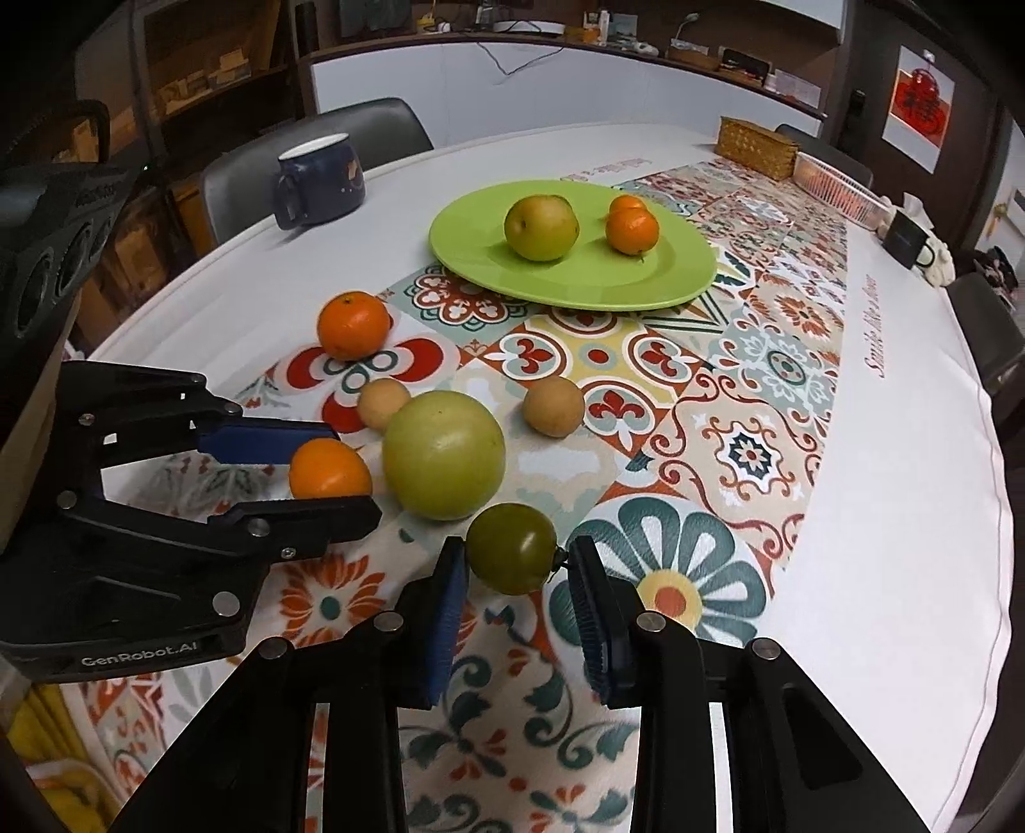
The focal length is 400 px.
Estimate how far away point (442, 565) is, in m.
0.103
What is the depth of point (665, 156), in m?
0.514
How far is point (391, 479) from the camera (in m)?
0.139
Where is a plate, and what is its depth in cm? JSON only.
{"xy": [592, 276], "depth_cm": 25.1}
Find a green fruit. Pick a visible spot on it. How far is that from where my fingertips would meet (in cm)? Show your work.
Where the fingertips would meet: pixel (521, 550), depth ≈ 12.9 cm
Green fruit: pixel (442, 449), depth ≈ 13.1 cm
Ahead = object depth − fingertip depth = 13.1 − 12.9 = 0.2 cm
Right of the fingertips ≈ -2.6 cm
Down from the fingertips ≈ -3.4 cm
Straight-line distance = √(ahead² + right² + down²) = √(0.2² + (-2.6)² + (-3.4)²) = 4.3 cm
